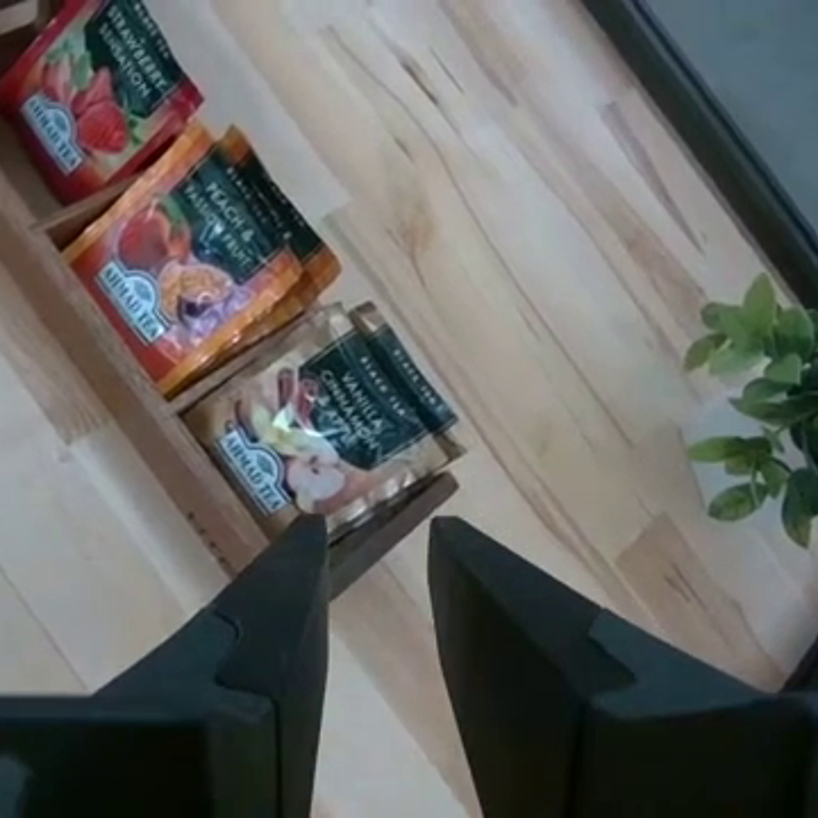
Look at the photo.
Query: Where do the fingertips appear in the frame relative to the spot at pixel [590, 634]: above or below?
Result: above
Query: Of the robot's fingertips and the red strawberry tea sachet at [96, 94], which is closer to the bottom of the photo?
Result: the robot's fingertips
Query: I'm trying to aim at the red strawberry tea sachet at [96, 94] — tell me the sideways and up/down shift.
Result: 9.1cm left / 7.1cm up
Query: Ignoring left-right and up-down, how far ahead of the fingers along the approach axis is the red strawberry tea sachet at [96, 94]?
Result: 20.4cm
